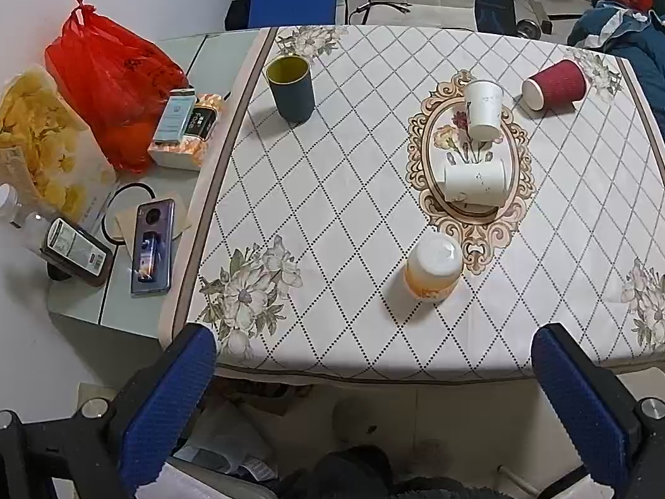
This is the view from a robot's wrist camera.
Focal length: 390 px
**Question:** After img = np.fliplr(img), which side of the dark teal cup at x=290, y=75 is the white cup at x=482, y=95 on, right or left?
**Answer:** Left.

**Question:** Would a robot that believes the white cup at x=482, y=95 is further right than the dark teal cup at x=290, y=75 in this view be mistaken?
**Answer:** No.

